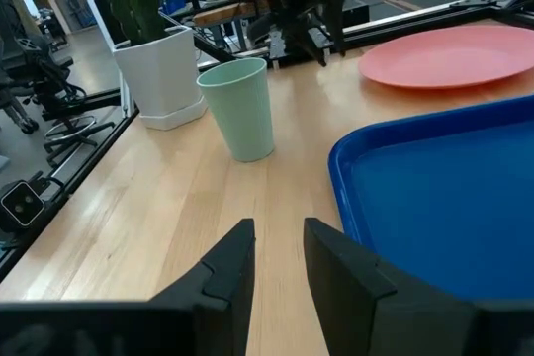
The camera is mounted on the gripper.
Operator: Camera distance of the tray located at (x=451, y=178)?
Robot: 287 millimeters
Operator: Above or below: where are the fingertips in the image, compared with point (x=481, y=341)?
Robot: above
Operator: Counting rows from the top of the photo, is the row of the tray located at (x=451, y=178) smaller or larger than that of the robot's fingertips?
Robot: smaller
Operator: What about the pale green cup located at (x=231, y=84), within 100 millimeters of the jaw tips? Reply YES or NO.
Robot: NO
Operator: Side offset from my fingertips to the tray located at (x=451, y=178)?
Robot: right by 167 millimeters
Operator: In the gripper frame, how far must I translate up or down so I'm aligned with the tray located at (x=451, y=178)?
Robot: down by 46 millimeters
